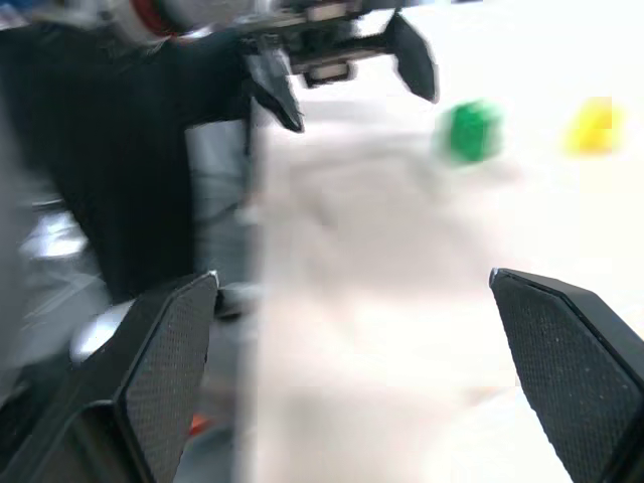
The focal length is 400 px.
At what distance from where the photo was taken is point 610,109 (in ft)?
0.94

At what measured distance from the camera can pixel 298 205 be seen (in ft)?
0.89

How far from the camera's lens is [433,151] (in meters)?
0.32

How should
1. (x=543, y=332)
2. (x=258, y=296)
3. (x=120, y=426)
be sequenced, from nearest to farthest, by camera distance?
(x=120, y=426)
(x=543, y=332)
(x=258, y=296)

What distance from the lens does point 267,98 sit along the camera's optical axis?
0.784ft

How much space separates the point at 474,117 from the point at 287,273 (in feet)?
0.60

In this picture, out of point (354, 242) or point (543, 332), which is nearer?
point (543, 332)

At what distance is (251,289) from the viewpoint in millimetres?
215

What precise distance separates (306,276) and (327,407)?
75 mm

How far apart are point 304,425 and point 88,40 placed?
32.1 centimetres

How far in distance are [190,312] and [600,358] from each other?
0.247 feet

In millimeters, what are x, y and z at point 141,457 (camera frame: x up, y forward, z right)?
(-33, 60, -27)

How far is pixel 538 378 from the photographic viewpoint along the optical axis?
81 millimetres

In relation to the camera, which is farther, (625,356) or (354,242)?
(354,242)

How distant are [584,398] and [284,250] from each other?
183 millimetres

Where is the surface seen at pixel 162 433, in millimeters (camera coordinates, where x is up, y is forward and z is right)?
(-32, 66, -26)

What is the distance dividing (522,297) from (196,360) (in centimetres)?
7.3

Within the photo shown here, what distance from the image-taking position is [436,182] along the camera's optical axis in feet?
0.92

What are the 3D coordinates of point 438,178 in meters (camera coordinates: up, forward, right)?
(0.045, 0.286, 0.087)

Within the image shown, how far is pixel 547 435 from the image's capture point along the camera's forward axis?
0.256 feet

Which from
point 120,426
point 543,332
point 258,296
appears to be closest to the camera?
point 120,426

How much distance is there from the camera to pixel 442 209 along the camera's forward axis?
258 millimetres

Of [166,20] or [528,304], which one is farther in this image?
[166,20]
